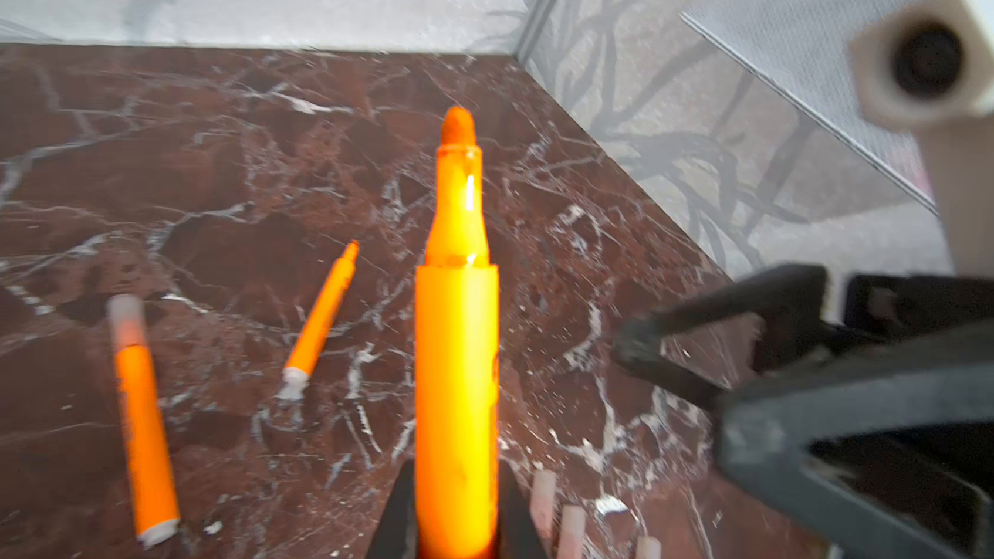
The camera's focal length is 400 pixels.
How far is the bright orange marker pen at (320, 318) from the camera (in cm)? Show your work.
Physical size ~ 12.5 cm
Opposite edges: (286, 398), (353, 241)
Size in the image = sqrt((353 - 286)**2 + (398 - 241)**2) = 171 px
Depth = focal length * physical size / size in the image = 400 * 12.5 / 171 = 29.2 cm
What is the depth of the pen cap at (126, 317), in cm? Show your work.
Physical size ~ 3.2 cm
Opposite edges: (123, 294), (130, 345)
Size in the image = sqrt((130 - 123)**2 + (345 - 294)**2) = 51 px
Depth = focal length * physical size / size in the image = 400 * 3.2 / 51 = 25.1 cm
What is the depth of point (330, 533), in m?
0.22
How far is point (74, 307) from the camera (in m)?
0.24
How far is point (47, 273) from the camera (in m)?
0.25
